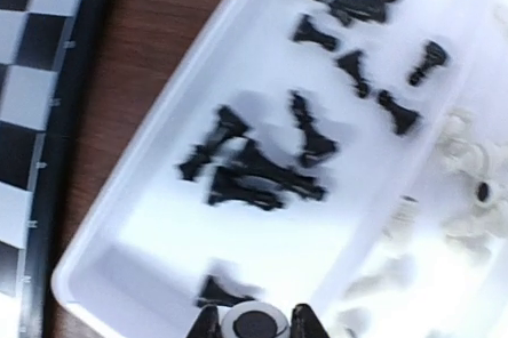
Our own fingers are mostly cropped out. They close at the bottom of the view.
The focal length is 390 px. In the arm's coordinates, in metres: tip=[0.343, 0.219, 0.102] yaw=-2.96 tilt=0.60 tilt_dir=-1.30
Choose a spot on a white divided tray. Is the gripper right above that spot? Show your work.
White divided tray: at (142, 254)
Going straight down, the gripper lands at: (256, 322)
Gap right in the image ≈ -0.063 m
Gap up in the image ≈ 0.001 m
Image right, in the arm's axes = (cos(yaw), sin(yaw)) = (cos(-2.96), sin(-2.96)) = (-0.984, -0.181)
Image up, in the arm's axes = (-sin(yaw), cos(yaw)) = (0.181, -0.984)
Move = gap right × image right + gap up × image up = -0.063 × (-0.984, -0.181) + 0.001 × (0.181, -0.984) = (0.062, 0.010) m
Target = tip + move = (0.343, 0.219) + (0.062, 0.010) = (0.405, 0.229) m
Distance to move = √(0.062² + 0.010²) = 0.063 m
Lined up (within 0.02 m)? 0.063 ≥ 0.02, so no
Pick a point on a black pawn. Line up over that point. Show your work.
Black pawn: at (350, 63)
Going straight down, the gripper lands at: (256, 322)
Gap right in the image ≈ 0.042 m
Gap up in the image ≈ 0.093 m
Image right, in the arm's axes = (cos(yaw), sin(yaw)) = (cos(-2.96), sin(-2.96)) = (-0.984, -0.181)
Image up, in the arm's axes = (-sin(yaw), cos(yaw)) = (0.181, -0.984)
Move = gap right × image right + gap up × image up = 0.042 × (-0.984, -0.181) + 0.093 × (0.181, -0.984) = (-0.024, -0.099) m
Target = tip + move = (0.343, 0.219) + (-0.024, -0.099) = (0.319, 0.120) m
Distance to move = √((-0.024)² + (-0.099)²) = 0.102 m
Lined up before the move (within 0.02 m)? 0.102 ≥ 0.02, so no
